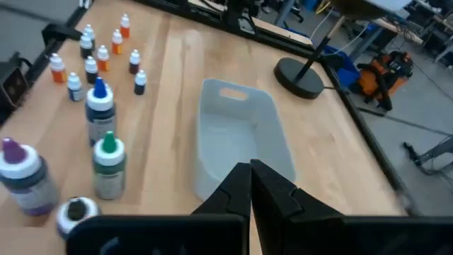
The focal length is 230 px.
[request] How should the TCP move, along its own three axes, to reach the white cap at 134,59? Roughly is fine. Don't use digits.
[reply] Left by nineteen centimetres, then up by three centimetres, then forward by thirty-five centimetres.
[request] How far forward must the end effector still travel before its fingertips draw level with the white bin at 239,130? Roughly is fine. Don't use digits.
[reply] Thirty-four centimetres.
